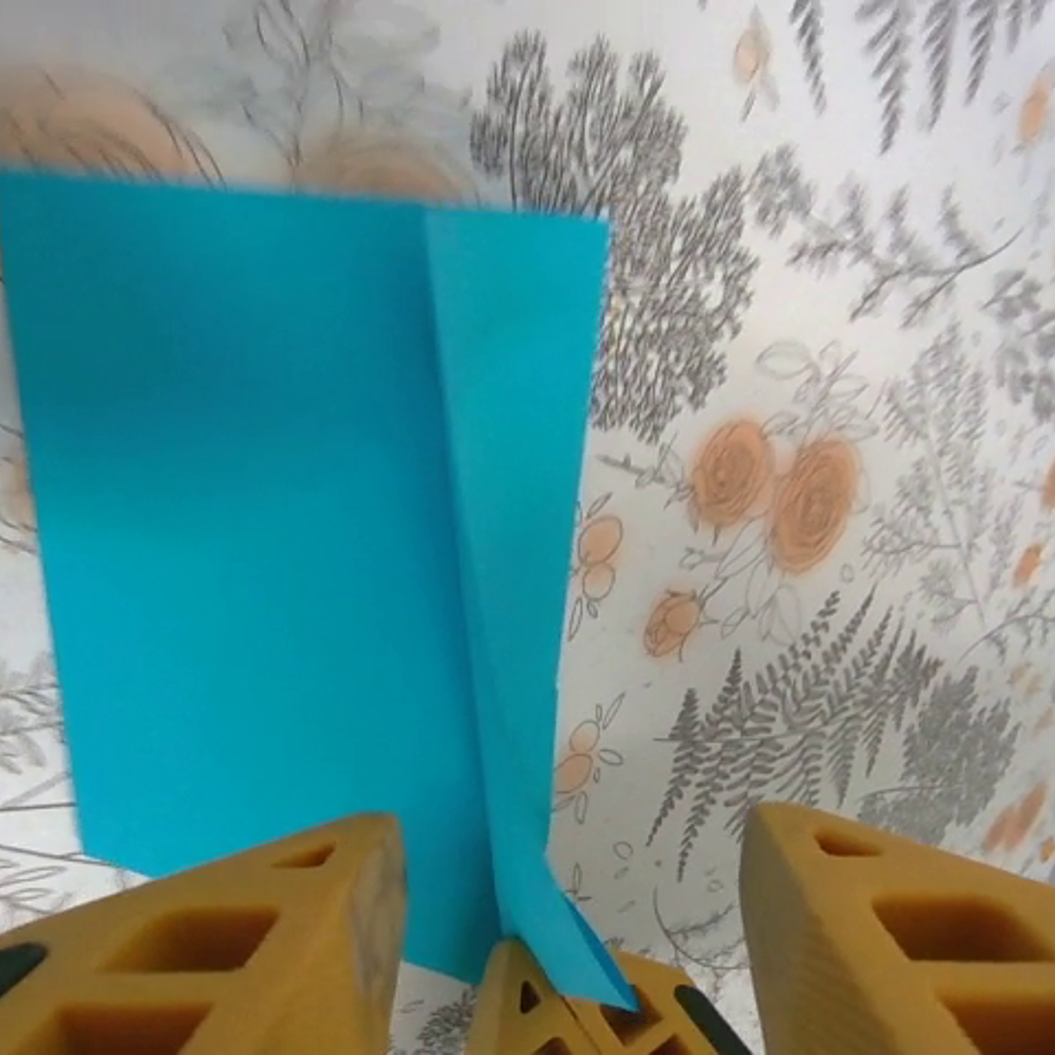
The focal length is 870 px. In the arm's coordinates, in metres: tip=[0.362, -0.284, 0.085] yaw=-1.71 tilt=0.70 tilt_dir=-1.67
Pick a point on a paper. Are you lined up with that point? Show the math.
Paper: at (304, 407)
Where the gripper would land, going straight down: (297, 613)
Offset right in the picture ≈ 0.005 m
Offset up in the picture ≈ 0.035 m
Picture right, in the arm's axes = (cos(yaw), sin(yaw)) = (cos(-1.71), sin(-1.71)) = (-0.139, -0.990)
Picture up, in the arm's axes = (-sin(yaw), cos(yaw)) = (0.990, -0.139)
Move = offset right * picture right + offset up * picture up = 0.005 * (-0.139, -0.990) + 0.035 * (0.990, -0.139) = (0.034, -0.010) m
Goal = tip + move = (0.362, -0.284) + (0.034, -0.010) = (0.396, -0.294) m
Length of the move = sqrt(0.034^2 + (-0.010)^2) = 0.035 m
Lined up (within 0.02 m)? 0.035 >= 0.02, so no
